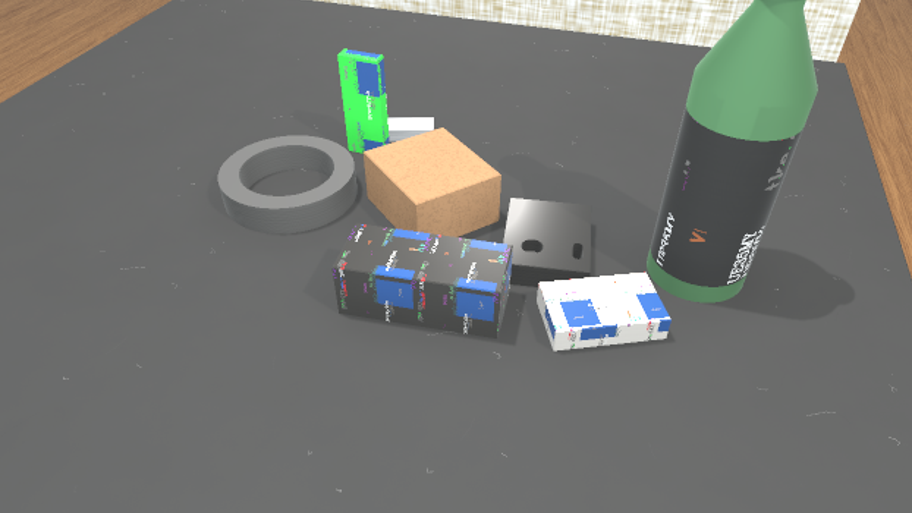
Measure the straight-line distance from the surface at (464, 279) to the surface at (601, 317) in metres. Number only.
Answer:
0.092
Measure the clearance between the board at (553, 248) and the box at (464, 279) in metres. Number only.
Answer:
0.007
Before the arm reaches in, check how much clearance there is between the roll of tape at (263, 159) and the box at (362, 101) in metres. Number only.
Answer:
0.025
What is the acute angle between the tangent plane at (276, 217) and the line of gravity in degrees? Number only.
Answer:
0
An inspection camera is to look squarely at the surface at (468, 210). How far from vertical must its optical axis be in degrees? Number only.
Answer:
90
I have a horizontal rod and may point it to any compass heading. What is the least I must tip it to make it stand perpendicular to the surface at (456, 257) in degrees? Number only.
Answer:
90
